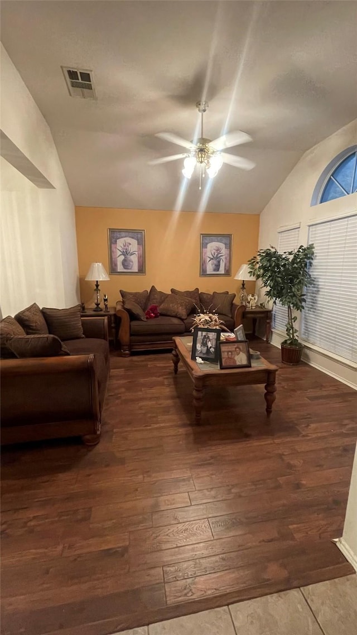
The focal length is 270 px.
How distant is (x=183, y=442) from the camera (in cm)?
214

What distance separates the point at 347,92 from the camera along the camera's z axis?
2553 mm

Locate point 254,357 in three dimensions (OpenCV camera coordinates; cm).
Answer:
(72, 38, 260)

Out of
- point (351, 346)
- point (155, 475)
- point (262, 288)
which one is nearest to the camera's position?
point (155, 475)

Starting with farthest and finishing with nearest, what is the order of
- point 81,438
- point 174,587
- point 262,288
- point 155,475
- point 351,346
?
point 262,288
point 351,346
point 81,438
point 155,475
point 174,587

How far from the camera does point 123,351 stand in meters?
4.10

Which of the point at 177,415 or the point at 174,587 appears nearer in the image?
the point at 174,587

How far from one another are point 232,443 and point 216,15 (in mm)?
2982

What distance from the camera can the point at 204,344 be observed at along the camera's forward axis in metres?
2.55

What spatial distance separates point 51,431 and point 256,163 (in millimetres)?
4225

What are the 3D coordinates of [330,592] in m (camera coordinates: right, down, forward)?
(0.66, 1.19, 1.18)

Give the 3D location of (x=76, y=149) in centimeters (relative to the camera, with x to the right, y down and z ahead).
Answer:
(-131, -217, 351)

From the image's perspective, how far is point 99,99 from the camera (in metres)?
2.63

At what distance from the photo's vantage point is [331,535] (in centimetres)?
142

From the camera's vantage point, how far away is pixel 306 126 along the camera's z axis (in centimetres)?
317

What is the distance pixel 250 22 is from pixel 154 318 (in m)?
3.31

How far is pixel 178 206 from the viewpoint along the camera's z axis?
479cm

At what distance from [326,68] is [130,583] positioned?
3.68 m

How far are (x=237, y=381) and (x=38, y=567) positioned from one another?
5.58 ft

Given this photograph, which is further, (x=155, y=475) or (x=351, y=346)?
(x=351, y=346)

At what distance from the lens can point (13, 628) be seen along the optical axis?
107 cm

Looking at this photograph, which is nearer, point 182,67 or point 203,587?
point 203,587

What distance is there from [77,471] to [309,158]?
14.8 ft
